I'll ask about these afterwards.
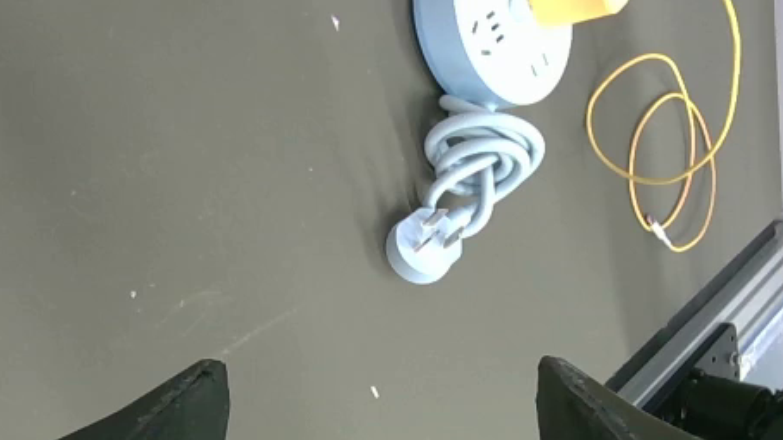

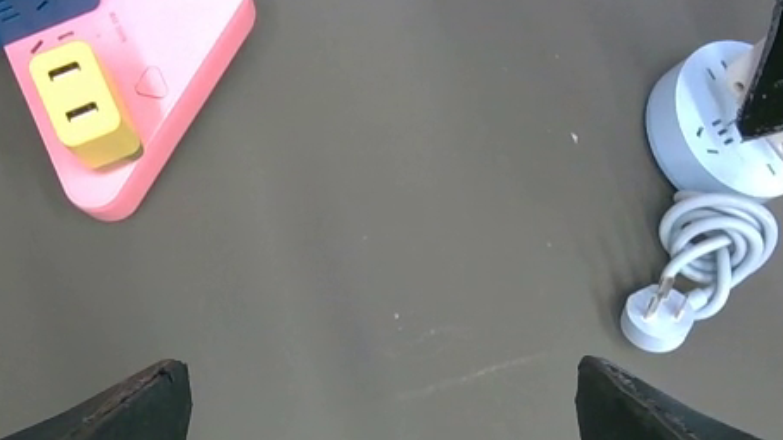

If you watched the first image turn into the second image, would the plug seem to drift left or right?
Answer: right
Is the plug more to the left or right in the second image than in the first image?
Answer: right
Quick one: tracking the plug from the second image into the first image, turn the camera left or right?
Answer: left
